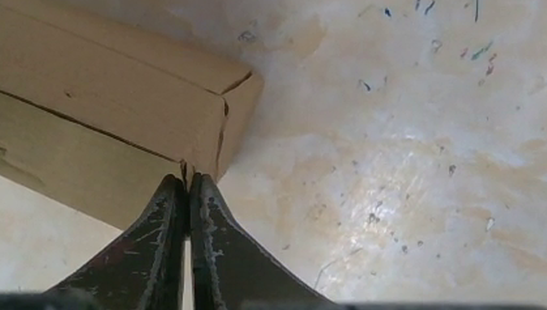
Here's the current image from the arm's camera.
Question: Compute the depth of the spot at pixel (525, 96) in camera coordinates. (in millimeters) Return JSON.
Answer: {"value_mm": 261}

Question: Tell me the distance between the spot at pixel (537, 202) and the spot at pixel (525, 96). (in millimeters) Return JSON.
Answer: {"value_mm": 48}

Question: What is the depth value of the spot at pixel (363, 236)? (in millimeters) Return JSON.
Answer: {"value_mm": 275}

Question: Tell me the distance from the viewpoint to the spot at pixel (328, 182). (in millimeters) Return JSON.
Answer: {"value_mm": 271}

